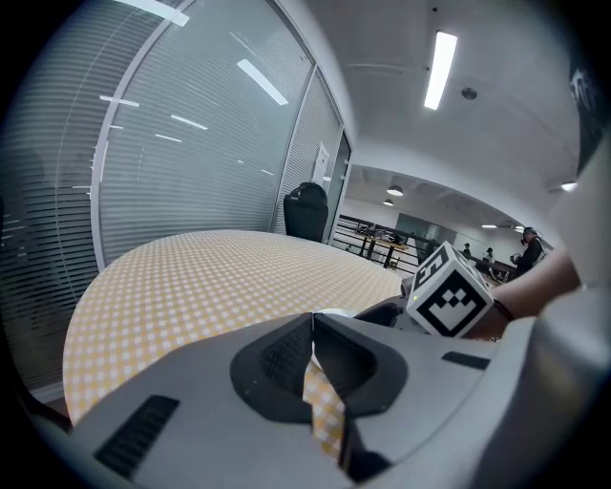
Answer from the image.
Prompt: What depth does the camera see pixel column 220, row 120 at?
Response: 52.0 cm.

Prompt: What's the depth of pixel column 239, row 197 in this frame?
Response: That's 81.7 cm.

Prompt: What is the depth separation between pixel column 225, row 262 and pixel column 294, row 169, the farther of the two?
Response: Pixel column 294, row 169 is 82.1 cm farther back.

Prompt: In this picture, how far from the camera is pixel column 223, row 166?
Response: I'd estimate 65.5 cm.

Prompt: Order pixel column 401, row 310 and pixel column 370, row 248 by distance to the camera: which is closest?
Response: Pixel column 401, row 310, it seems.

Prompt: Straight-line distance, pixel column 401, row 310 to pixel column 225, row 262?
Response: Approximately 42.5 cm.

